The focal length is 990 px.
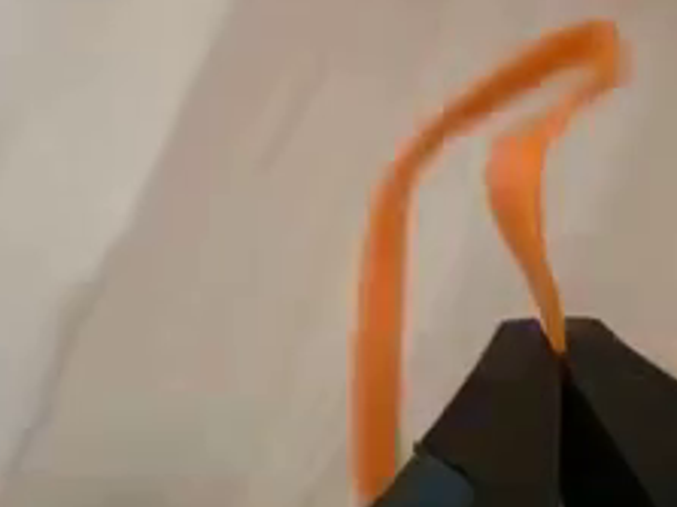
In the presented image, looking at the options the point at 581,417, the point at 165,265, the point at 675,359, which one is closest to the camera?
the point at 581,417

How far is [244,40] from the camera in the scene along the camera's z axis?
0.733ft

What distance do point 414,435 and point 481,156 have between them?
2.39 inches

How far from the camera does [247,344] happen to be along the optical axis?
0.702 ft

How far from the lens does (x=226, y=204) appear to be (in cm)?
21.9

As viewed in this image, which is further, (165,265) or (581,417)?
(165,265)

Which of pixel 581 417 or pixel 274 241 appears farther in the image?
pixel 274 241

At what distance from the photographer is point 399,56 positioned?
0.217 meters

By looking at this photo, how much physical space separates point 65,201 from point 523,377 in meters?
0.161

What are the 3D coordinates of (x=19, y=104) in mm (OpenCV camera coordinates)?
(-72, -34, 231)

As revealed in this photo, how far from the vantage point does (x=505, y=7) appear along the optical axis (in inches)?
8.41

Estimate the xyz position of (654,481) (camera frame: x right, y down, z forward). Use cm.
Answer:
(2.2, 1.6, 6.8)

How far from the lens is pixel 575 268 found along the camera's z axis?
0.667 feet

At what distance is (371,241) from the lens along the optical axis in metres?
0.212

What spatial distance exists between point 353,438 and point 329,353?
0.018 m

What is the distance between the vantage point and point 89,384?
21.9 centimetres

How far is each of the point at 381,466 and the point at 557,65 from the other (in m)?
0.093

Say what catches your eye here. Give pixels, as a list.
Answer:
- orange band (520, 192)
